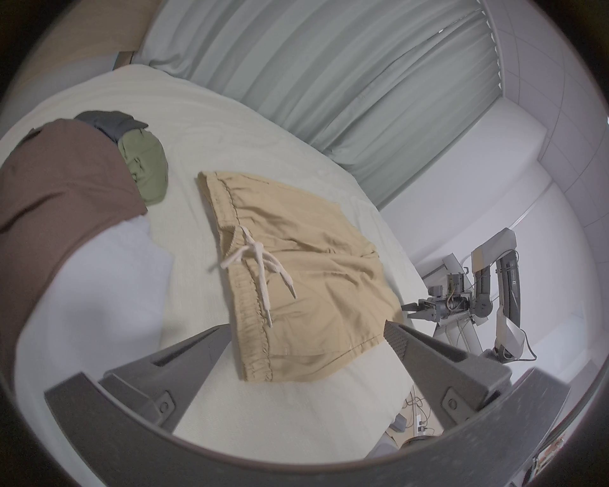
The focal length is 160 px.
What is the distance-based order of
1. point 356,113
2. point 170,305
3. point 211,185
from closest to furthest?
point 170,305 < point 211,185 < point 356,113

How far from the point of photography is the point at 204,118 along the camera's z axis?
379 millimetres

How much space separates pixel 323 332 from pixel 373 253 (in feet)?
1.137

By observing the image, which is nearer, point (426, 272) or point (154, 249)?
point (154, 249)

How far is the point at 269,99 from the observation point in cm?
82.9

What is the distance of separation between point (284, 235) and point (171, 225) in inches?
6.40

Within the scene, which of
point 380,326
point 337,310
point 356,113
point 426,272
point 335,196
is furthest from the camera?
point 426,272

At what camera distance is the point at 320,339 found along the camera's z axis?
210 mm

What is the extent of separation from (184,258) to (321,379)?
0.230 metres

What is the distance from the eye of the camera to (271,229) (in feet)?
0.812

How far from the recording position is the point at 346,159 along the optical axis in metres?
1.388

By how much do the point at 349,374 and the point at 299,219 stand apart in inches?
11.78

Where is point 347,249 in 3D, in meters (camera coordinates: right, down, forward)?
(0.099, 0.013, 0.370)

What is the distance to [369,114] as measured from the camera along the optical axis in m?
1.050

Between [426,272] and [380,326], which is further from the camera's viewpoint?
[426,272]

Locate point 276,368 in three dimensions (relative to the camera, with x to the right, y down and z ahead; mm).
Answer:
(-29, 131, 146)

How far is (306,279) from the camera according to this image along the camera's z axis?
0.268 meters

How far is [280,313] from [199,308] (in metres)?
0.093

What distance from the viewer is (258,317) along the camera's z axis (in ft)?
0.563

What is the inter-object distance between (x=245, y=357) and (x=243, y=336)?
0.021 meters

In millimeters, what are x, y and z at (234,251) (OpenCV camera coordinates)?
(-87, 10, 194)

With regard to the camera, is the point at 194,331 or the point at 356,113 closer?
the point at 194,331

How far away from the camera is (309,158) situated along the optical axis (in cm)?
85.4
